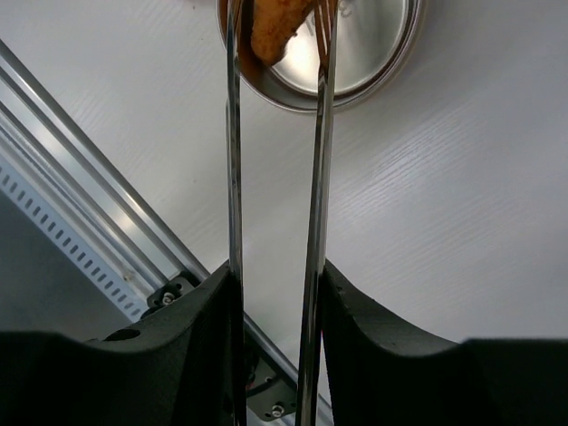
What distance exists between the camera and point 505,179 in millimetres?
244

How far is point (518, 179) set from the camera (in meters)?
0.241

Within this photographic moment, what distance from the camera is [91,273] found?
1.305 ft

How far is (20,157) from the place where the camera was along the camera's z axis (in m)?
0.356

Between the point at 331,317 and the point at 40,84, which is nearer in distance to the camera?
the point at 331,317

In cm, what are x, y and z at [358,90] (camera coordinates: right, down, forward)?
(4.9, -8.1, 23.5)

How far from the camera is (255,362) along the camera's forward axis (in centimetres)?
37.2

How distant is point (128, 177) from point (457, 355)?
34.0cm

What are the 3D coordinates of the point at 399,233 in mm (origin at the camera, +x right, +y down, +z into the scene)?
(92, 16, 281)

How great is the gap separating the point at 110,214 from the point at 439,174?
0.307 metres

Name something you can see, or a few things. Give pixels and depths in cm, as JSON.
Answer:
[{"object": "red-walled lunch box tier", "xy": [376, 51], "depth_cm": 22.6}]

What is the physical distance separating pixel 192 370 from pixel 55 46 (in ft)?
1.100

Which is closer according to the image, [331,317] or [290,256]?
[331,317]

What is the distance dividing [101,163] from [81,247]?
110mm

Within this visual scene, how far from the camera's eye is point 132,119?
30.6 cm

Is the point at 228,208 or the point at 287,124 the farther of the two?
the point at 228,208

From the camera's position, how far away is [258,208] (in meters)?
0.307

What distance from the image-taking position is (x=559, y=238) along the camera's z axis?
9.81 inches
